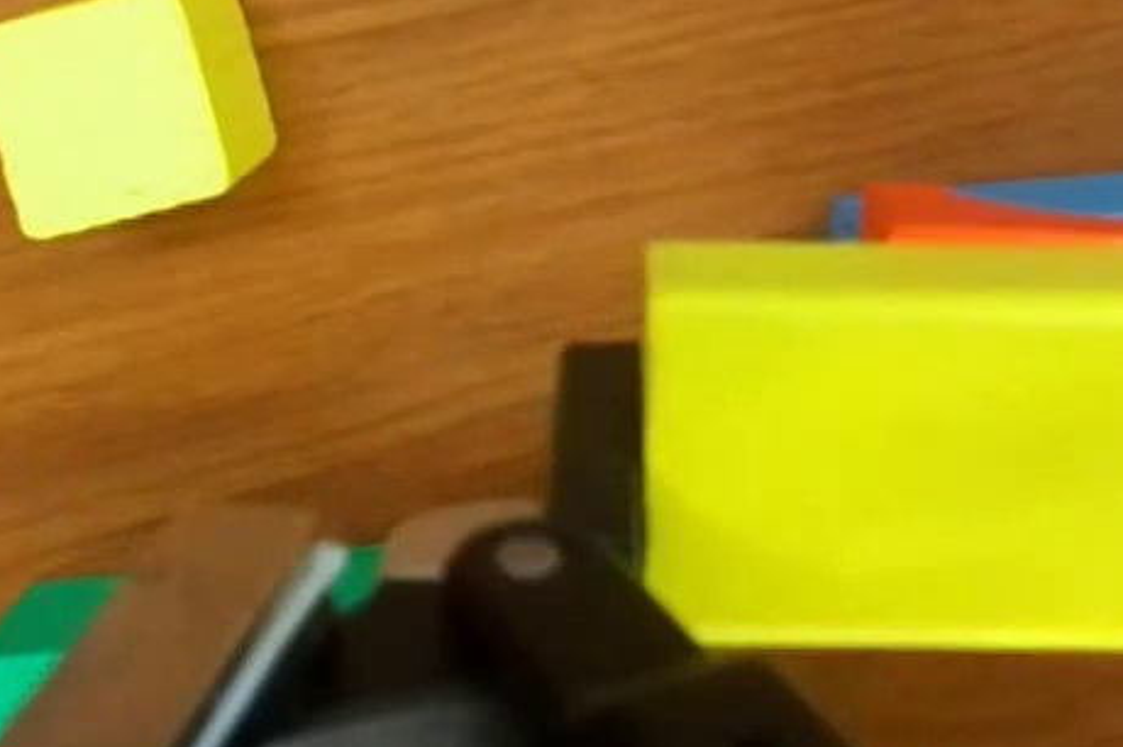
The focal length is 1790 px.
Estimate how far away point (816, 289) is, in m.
0.148
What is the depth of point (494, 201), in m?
0.265
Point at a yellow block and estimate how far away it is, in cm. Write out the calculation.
Location: (992, 445)
Endpoints: (1028, 648), (1033, 250)
Size in the image = sqrt((1033 - 1028)^2 + (648 - 250)^2) = 398 px
Physical size: about 3.3 cm
Distance from the camera = focal length * physical size / size in the image = 1790 * 3.3 / 398 = 14.8 cm
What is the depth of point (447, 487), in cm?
27.5
